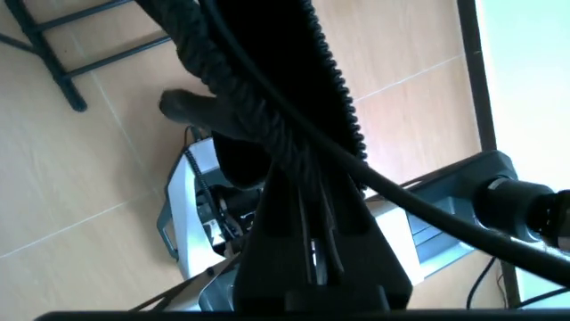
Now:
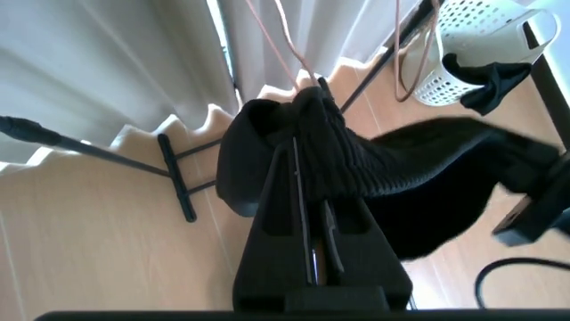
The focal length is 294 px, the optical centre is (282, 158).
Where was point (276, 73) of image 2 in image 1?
out of view
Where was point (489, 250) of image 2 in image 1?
[388, 128]
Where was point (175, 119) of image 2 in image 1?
out of view
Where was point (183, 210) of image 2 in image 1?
[67, 97]
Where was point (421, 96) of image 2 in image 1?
out of view
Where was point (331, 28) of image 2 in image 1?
out of view
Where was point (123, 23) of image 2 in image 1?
out of view
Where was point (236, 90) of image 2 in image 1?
out of view
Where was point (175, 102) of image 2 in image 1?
out of view
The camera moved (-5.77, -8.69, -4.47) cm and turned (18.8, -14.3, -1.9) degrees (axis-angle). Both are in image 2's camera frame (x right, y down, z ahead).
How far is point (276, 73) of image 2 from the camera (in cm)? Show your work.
Same point in image 1: out of view, so can't triangulate
Depth ≈ 116.9 cm
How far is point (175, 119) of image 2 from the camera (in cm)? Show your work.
Same point in image 1: out of view, so can't triangulate
Depth ≈ 129.6 cm
